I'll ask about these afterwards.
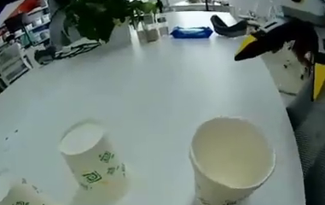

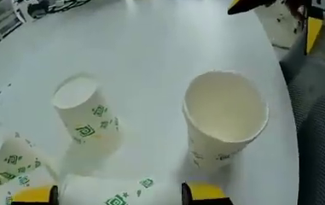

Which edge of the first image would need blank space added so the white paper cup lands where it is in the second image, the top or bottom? bottom
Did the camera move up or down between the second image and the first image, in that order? up
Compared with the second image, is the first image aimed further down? no
